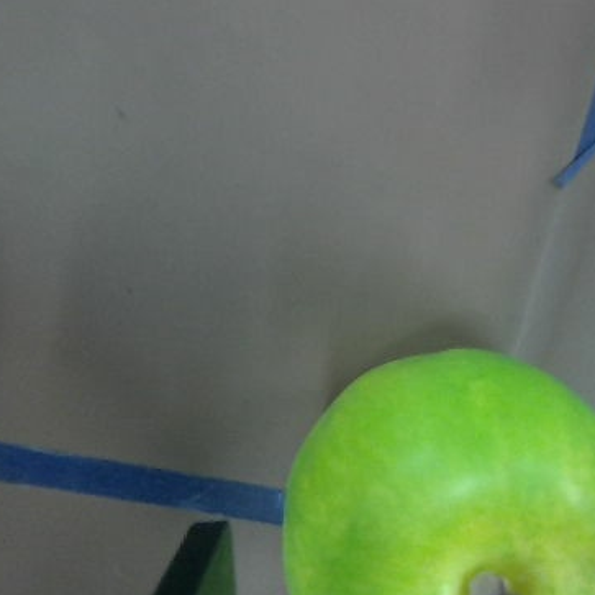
**Question:** How does the arm need to move the fingertips, in the gripper frame, to reach the apple at (467,505)? Answer in a sentence.
**Answer:** The three-part move needed to put the fingertips on the apple at (467,505) is 0.0 cm to the right, 1.4 cm up and 1.8 cm back.

